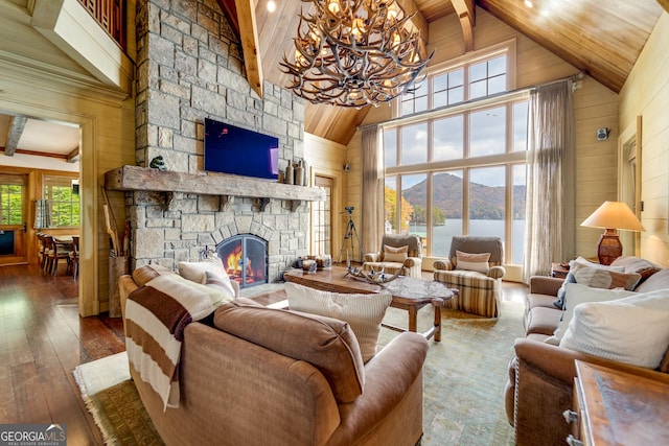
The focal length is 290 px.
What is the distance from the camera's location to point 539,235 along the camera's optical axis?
479 cm

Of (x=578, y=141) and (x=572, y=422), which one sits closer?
(x=572, y=422)

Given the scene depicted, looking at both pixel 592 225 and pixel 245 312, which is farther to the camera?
pixel 592 225

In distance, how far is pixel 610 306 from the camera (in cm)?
119

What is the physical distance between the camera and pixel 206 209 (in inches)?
161

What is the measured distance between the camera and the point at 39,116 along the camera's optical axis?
3156 millimetres

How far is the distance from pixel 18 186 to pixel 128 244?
6.29 m

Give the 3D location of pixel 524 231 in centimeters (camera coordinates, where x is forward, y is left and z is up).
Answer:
(514, -336, -15)

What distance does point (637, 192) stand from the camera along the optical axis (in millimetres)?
3203

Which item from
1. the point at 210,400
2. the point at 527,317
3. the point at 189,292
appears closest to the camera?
the point at 210,400

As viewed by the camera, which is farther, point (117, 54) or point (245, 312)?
point (117, 54)

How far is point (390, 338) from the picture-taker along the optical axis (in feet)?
9.29

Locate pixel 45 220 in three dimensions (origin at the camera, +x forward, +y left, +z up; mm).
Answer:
(7145, 7101, 51)

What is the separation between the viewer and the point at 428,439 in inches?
62.5

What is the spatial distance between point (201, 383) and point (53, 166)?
30.3ft

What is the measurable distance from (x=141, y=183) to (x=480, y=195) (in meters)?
5.56

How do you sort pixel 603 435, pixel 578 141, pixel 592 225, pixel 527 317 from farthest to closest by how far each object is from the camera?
pixel 578 141 → pixel 592 225 → pixel 527 317 → pixel 603 435

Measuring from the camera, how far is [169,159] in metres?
3.69

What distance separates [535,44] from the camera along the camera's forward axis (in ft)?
16.1

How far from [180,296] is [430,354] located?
2099 millimetres

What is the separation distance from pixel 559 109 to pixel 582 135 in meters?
0.54

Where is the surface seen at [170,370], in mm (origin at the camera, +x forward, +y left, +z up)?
(1218, 685, -617)

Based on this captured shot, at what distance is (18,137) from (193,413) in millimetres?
7039
